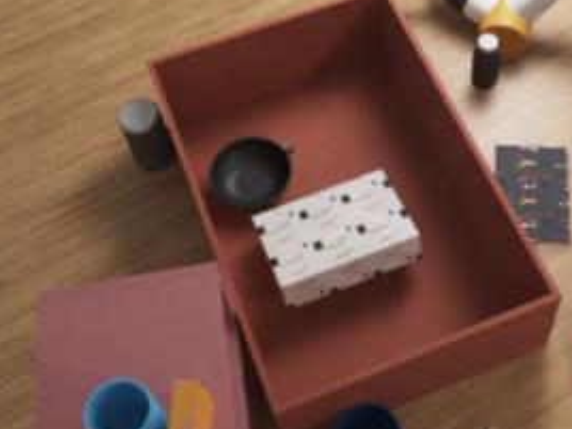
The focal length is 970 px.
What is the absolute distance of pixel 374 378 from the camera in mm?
1245

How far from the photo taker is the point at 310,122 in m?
1.629

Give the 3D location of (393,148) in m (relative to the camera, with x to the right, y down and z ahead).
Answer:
(0.177, -0.109, 1.586)

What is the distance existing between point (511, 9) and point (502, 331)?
1.967 ft

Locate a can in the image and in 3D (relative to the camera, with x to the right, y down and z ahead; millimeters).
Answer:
(146, 135), at (-213, -123, 1524)

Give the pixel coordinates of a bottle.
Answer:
[485, 62]

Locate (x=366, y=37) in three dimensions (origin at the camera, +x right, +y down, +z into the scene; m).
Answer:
(0.135, -0.300, 1.629)

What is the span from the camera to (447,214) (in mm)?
1515

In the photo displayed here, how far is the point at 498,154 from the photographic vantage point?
1.551 m

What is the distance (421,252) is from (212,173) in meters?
0.354

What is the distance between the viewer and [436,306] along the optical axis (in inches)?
56.79

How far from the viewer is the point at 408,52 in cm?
152.4

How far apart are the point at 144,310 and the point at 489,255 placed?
570mm

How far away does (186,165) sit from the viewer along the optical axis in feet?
4.638

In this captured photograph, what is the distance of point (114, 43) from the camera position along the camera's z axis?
1762 millimetres

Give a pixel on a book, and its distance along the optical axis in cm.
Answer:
(536, 188), 151.2 cm
